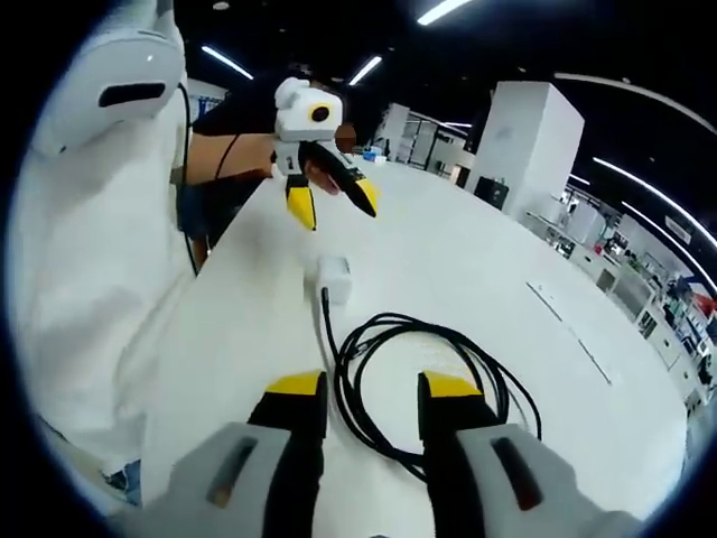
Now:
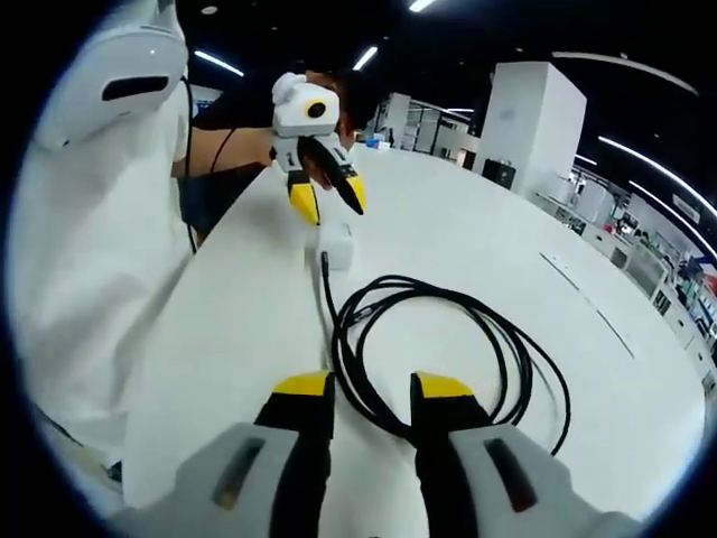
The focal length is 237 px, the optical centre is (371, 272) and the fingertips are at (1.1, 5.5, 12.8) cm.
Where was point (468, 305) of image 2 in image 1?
[456, 340]
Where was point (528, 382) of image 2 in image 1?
[504, 412]
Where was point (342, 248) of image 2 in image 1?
[341, 284]
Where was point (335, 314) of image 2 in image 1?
[336, 352]
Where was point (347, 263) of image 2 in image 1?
[345, 298]
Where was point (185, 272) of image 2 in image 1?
[186, 294]
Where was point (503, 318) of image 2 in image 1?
[485, 354]
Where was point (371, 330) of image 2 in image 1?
[367, 363]
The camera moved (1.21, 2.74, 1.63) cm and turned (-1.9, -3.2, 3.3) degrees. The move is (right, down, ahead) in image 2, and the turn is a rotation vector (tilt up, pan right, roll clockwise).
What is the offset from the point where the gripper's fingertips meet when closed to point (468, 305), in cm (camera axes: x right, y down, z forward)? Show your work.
Match in image 1: (456, 340)
Lens distortion: too large to triangulate
Depth by eye: about 21.7 cm
Right of the camera: about 9.5 cm
Down from the camera: about 3.2 cm
From the fingertips = (right, down, depth) - fingertips = (9.5, 3.2, 21.7) - (1.1, 5.5, 12.8) = (8.4, -2.3, 8.9) cm
Is that point where the fingertips would close? no
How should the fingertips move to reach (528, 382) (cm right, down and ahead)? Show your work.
Match in image 1: (504, 412)
Lens distortion: too large to triangulate
Depth by eye: about 14.7 cm
Right of the camera: about 12.8 cm
Down from the camera: about 9.0 cm
From the fingertips = (right, down, depth) - fingertips = (12.8, 9.0, 14.7) - (1.1, 5.5, 12.8) = (11.7, 3.5, 1.9) cm
Is that point where the fingertips would close? no
